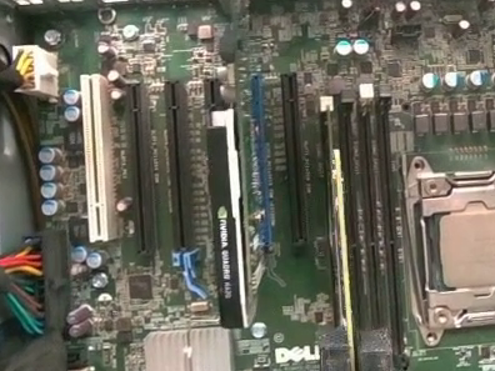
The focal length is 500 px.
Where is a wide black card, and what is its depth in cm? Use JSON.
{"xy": [224, 231], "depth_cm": 19.8}
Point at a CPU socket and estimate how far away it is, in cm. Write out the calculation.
Pixel: (473, 249)
Endpoints: (469, 172), (484, 325)
Span in the image = sqrt((484 - 469)^2 + (325 - 172)^2) = 154 px
True span ≈ 8.3 cm
Distance = focal length * true span / span in the image = 500 * 8.3 / 154 = 26.9 cm
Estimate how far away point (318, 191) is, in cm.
26.9
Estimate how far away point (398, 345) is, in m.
0.27
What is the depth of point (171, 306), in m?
0.27
